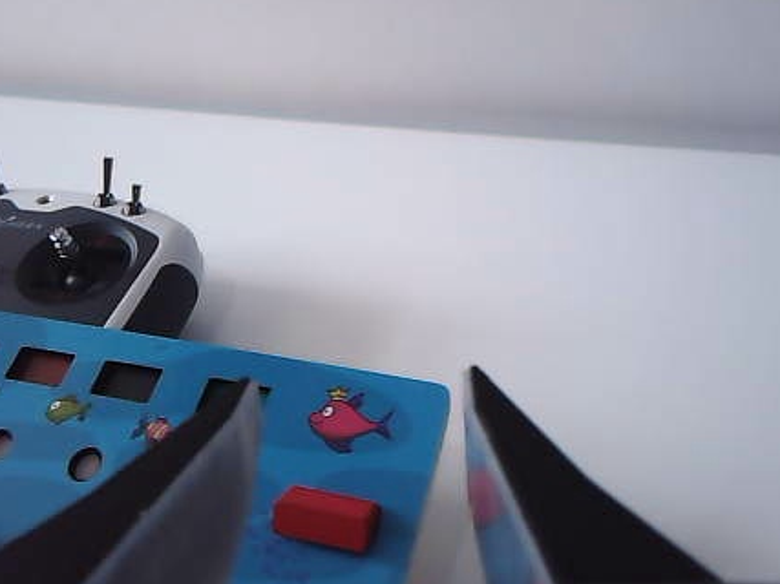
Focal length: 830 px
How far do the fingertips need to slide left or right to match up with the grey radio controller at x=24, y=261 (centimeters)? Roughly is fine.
16 cm left.
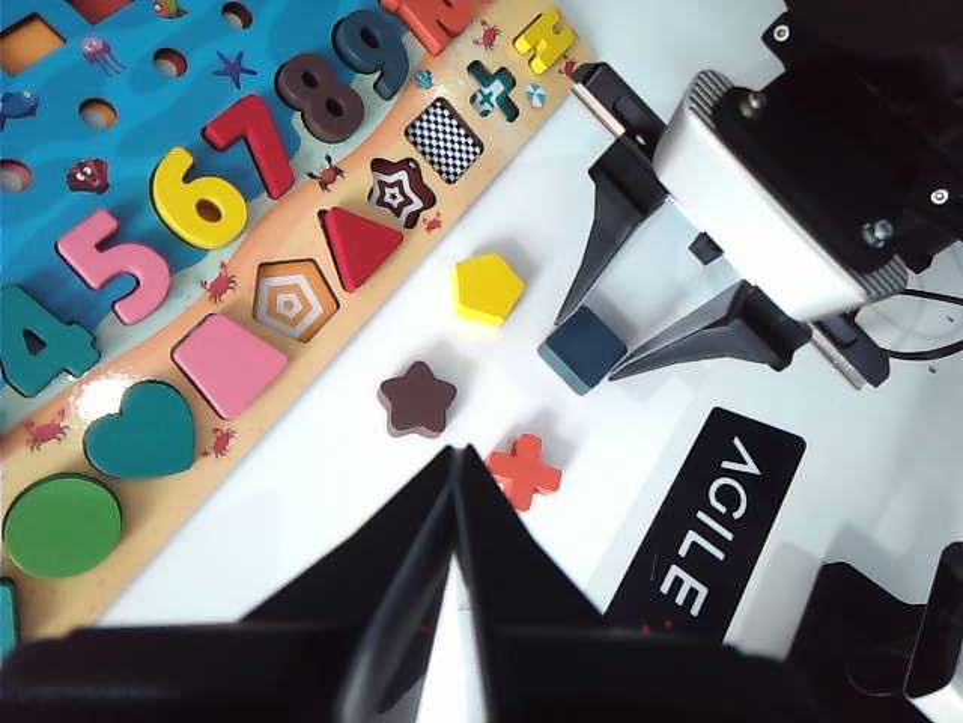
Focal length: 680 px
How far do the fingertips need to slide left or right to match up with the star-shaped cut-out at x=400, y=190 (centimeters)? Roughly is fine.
5 cm left.
